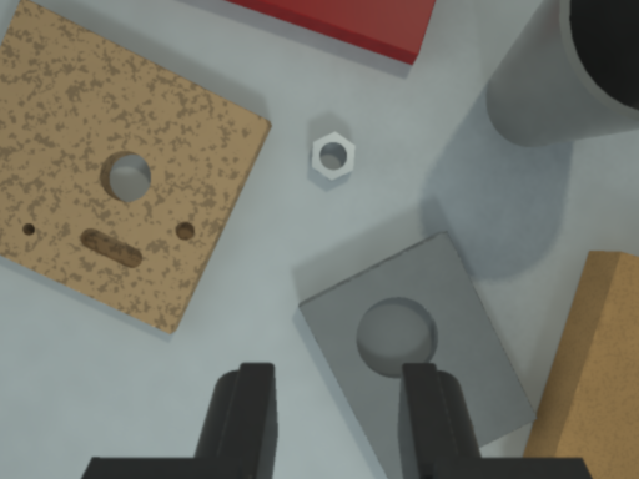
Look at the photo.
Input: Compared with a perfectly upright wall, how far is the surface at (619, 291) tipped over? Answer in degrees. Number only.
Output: 90
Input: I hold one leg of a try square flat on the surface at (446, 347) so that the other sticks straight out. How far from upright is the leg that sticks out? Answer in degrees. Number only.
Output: 0
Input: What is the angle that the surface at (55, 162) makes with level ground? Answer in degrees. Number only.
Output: 0
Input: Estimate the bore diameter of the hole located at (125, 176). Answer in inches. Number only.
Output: 1
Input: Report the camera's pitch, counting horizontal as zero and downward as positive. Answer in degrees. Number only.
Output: 90
